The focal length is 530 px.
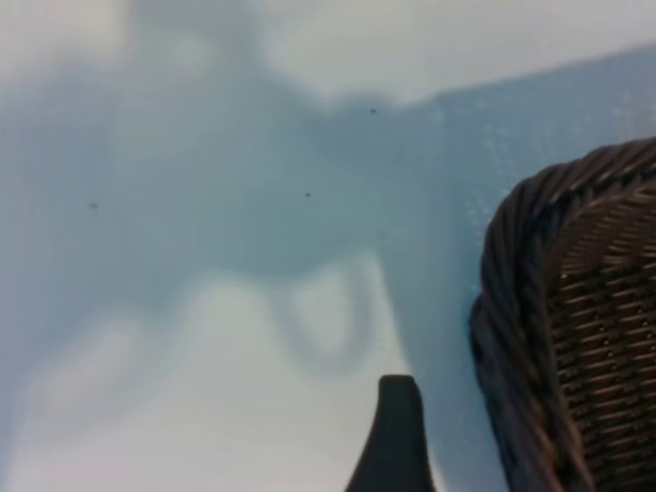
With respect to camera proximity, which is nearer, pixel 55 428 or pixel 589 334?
pixel 55 428

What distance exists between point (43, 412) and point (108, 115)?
0.112 metres

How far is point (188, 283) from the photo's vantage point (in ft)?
0.675

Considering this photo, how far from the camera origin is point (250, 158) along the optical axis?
21.8 cm

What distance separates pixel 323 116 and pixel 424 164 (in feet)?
0.164

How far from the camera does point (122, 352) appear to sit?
198 millimetres

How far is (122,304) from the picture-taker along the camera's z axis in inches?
7.85

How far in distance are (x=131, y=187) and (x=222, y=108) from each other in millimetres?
48

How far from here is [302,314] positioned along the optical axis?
0.215 metres

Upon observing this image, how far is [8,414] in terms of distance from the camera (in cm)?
18.7

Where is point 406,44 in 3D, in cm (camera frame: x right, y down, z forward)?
(3.3, -8.5, 24.2)

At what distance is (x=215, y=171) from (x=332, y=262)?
0.198 ft

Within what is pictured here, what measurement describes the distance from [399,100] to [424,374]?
121mm

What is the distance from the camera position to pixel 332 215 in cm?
22.3

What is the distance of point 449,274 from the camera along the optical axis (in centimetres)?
23.4

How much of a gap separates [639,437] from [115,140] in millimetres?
268

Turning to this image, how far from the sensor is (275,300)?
21.3cm

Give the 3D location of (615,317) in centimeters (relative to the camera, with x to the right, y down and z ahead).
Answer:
(13.6, 4.1, 25.7)

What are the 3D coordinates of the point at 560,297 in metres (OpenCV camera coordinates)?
(0.107, 0.031, 0.252)
